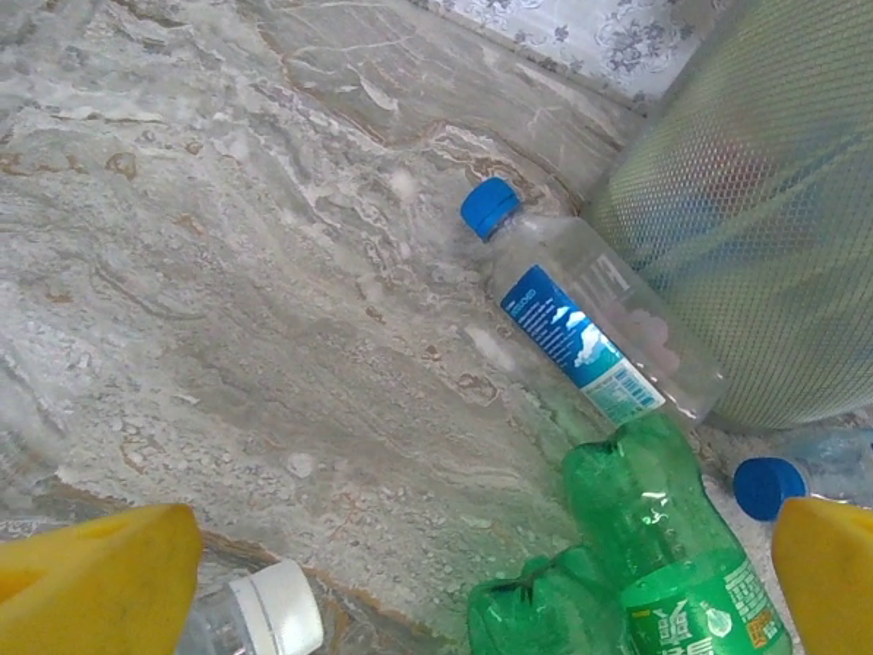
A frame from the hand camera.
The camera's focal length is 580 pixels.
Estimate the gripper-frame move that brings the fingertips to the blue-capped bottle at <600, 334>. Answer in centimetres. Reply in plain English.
The hand-frame displacement from the fingertips to the blue-capped bottle at <600, 334> is 5.6cm right, 5.3cm down and 17.5cm forward.
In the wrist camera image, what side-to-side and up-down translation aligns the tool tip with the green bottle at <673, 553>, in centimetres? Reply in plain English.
The lateral and vertical move bringing the gripper in line with the green bottle at <673, 553> is 7.8cm right and 11.3cm down.
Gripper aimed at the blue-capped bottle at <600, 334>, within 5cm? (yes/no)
No.
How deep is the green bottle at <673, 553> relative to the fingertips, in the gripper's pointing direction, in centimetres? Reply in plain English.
The gripper's remaining advance to be level with the green bottle at <673, 553> is 9.9cm.
